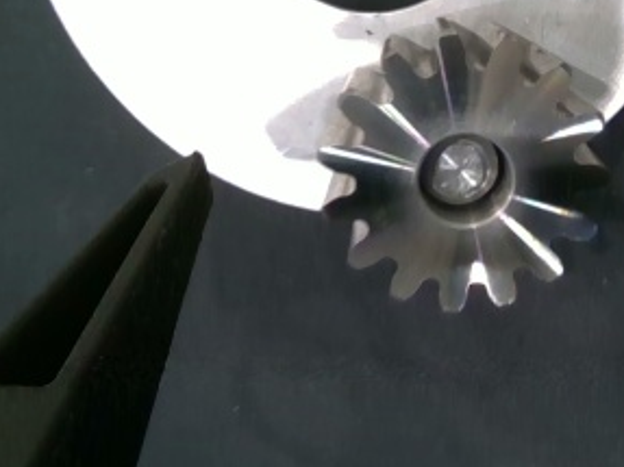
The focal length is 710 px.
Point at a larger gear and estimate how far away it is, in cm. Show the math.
Position in the image: (464, 155)
Opposite edges: (441, 306), (480, 38)
Apparent span = √((480 - 441)² + (306 - 38)²) = 271 px
True span ≈ 4.9 cm
Distance from the camera = focal length · true span / apparent span = 710 · 4.9 / 271 = 12.8 cm
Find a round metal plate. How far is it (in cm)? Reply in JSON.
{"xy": [227, 55], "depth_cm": 14.5}
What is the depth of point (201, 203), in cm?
12.5
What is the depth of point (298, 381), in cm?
18.0
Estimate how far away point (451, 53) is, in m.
0.120
